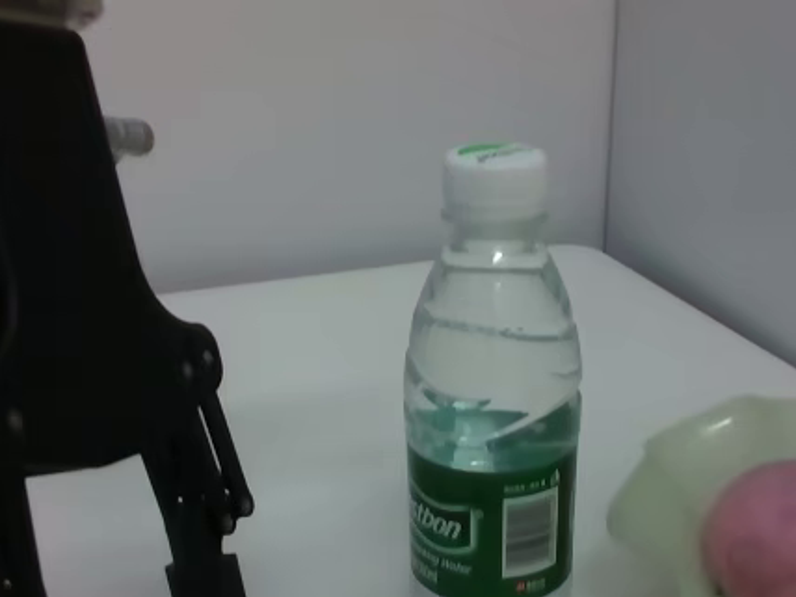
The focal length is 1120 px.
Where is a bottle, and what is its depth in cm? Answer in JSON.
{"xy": [495, 339], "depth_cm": 35.1}
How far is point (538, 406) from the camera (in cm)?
35.8
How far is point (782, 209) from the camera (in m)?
0.639
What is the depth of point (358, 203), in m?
0.792
